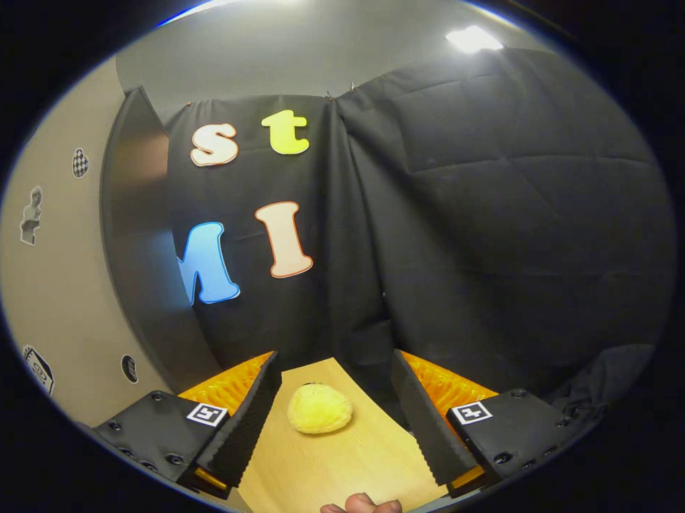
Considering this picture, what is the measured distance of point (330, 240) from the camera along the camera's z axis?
913 mm

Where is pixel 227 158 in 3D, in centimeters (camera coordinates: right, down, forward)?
(-44.3, -43.7, 73.1)

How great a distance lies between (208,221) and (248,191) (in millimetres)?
199

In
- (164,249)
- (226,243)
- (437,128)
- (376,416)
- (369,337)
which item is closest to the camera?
(164,249)

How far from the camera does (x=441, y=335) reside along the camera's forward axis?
671mm

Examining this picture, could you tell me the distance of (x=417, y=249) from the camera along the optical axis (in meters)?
0.717

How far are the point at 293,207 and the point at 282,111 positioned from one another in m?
0.566

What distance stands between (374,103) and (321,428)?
1.276 metres

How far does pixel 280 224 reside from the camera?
833 mm

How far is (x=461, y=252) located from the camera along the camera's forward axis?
0.617 metres

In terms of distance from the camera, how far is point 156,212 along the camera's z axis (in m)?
0.372

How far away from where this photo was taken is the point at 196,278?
0.659 meters

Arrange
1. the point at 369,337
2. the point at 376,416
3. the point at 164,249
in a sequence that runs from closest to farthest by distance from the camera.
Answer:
the point at 164,249 < the point at 376,416 < the point at 369,337

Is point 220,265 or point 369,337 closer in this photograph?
point 220,265

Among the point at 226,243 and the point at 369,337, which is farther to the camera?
the point at 369,337

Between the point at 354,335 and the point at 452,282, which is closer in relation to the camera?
the point at 452,282

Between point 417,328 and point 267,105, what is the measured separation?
126.1cm

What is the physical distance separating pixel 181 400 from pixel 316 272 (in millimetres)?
840

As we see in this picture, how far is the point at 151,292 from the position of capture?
29.0 centimetres

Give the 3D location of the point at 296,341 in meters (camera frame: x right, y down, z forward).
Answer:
(-0.183, 0.389, 0.846)

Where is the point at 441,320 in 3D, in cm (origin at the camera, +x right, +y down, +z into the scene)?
(32.5, 23.7, 67.1)

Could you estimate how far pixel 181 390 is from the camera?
0.249 metres

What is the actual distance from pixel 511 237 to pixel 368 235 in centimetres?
51.0
